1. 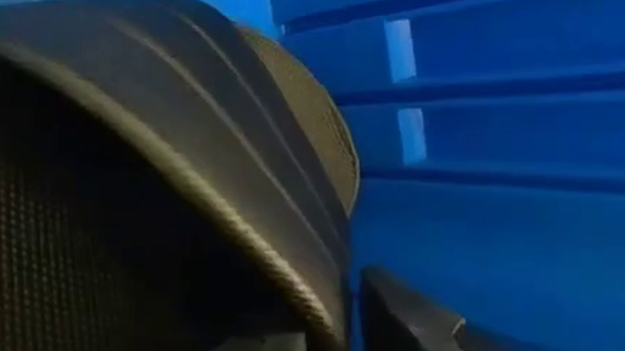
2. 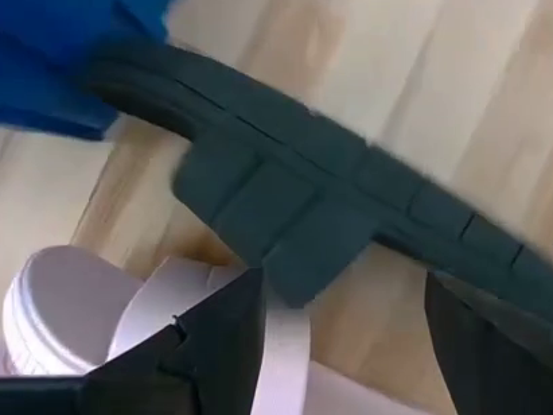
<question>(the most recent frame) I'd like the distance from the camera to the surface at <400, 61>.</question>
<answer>9.3 inches.</answer>
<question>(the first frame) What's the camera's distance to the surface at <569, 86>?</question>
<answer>5.0 inches.</answer>
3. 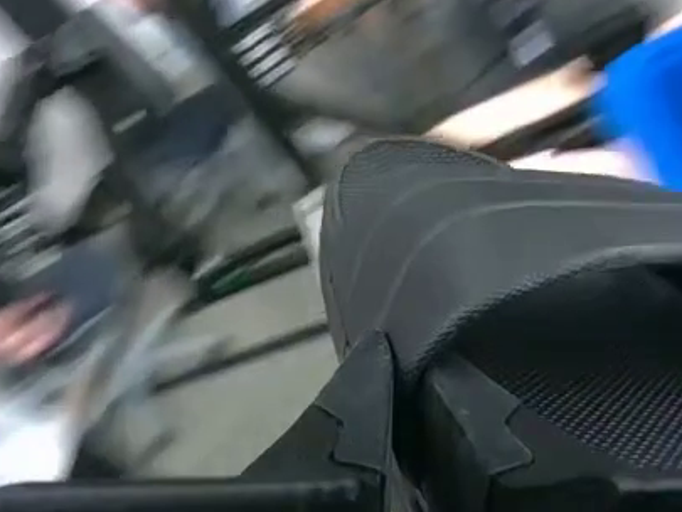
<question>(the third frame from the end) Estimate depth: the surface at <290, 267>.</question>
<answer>3.0 inches.</answer>
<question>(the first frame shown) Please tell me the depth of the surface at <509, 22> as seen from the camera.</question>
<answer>5.2 inches.</answer>
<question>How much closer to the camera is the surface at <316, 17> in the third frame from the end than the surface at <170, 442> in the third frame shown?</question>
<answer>73.5 inches.</answer>
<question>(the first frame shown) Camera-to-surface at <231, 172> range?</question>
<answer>3.1 inches.</answer>
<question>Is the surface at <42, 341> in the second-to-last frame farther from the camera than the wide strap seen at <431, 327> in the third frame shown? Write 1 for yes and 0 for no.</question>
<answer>1</answer>
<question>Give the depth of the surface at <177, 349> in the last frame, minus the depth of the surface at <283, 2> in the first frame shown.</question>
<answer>83.0 inches.</answer>
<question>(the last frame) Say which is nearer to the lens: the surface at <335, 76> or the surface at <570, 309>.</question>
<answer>The surface at <570, 309>.</answer>
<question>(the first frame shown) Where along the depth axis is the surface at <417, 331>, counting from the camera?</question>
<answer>2.8 inches.</answer>
